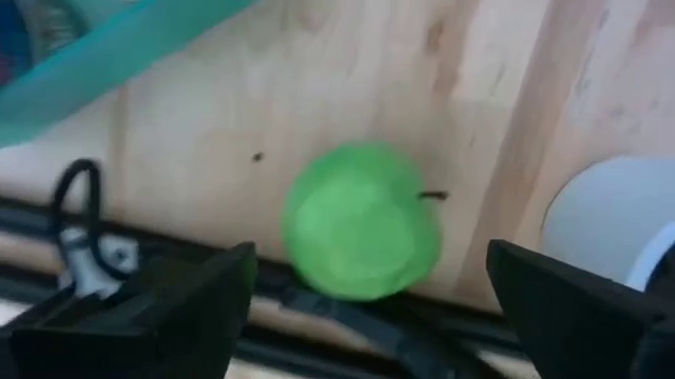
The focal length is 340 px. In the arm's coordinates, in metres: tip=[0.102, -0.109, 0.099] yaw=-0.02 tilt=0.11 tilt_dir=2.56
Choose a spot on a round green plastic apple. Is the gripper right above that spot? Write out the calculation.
Round green plastic apple: pixel (362, 220)
Going straight down, the gripper lands at: (372, 210)
Gap right in the picture: about -0.005 m
Gap up in the picture: about -0.004 m
Picture right, in the arm's axes = (cos(yaw), sin(yaw)) = (cos(-0.02), sin(-0.02)) = (1.000, -0.020)
Picture up, in the arm's axes = (-sin(yaw), cos(yaw)) = (0.020, 1.000)
Move = gap right * picture right + gap up * picture up = -0.005 * (1.000, -0.020) + (-0.004) * (0.020, 1.000) = (-0.005, -0.004) m
New position = tip + move = (0.102, -0.109) + (-0.005, -0.004) = (0.097, -0.113) m
Length of the move = sqrt((-0.005)^2 + (-0.004)^2) = 0.006 m
Lined up (within 0.02 m)? 0.006 < 0.02, so yes
